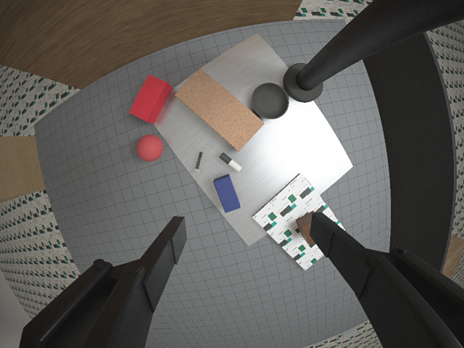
[request] Tell me the distance from the camera to the block near (227, 193). I need it in centimetres. Tell me briefly.
[reply] Around 38.6 centimeters.
[request] find the forward offset of the ball near (149, 148) from the fingertips along the tool axis
I need it in centimetres. Tell me briefly.
[reply] Approx. 25.7 centimeters.
[request] How far should the fingers shift up or down, in the wrist frame, to be in line with the ball near (149, 148) (centimetres)? Tell me briefly.
[reply] 3.5 centimeters up relative to the gripper axis.
[request] Looking through the wrist camera, do I go up or down to face the bowl near (270, 101) head-on? Tell me briefly.
[reply] Should be up.
[request] how far is the bowl near (270, 101) in front of gripper along the direction its pointing
I need it in centimetres. Answer in a sentence.
[reply] The bowl near (270, 101) is 31.0 centimeters ahead.
[request] For a straight-on approach to the battery near (230, 162), what lateral and vertical repositioning does the gripper need first (centimetres)? Answer in a sentence.
[reply] 1.3 centimeters to the left and 0.2 centimeters up should do it.
[request] What lateral offset do the fingertips have to make up to be aligned with the bolt near (198, 162) (centimetres)? Tell me briefly.
[reply] Probably 7.9 centimeters to the left.
[request] Determine the axial distance between the fingertips and the book near (286, 214). I need it in centimetres. Tell me briefly.
[reply] Around 29.2 centimeters to go.
